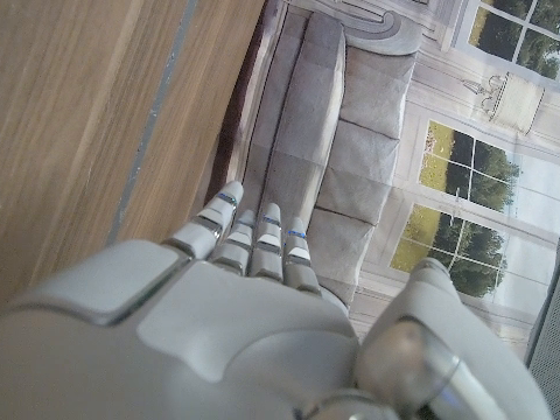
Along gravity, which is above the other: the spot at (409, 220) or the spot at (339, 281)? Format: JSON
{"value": "spot at (409, 220)"}
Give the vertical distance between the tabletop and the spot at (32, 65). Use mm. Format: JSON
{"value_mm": 0}
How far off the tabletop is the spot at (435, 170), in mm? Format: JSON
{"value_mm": 484}
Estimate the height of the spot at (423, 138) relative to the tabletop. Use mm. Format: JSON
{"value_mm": 438}
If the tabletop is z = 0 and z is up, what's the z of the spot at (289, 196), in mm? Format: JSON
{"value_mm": 186}
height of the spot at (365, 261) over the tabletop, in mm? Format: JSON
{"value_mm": 406}
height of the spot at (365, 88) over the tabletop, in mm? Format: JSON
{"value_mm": 272}
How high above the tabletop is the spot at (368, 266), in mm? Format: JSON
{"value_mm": 418}
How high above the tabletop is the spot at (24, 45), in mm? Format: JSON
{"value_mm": 0}
